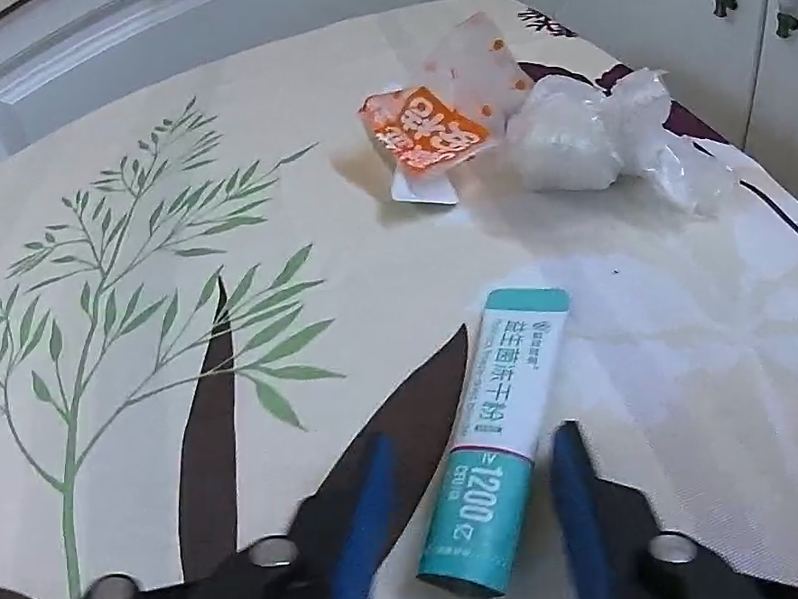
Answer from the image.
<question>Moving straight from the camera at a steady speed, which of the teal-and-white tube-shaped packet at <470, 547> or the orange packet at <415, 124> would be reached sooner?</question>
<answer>the teal-and-white tube-shaped packet</answer>
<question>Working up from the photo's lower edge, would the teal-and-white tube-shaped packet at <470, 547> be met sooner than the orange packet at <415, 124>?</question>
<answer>yes</answer>
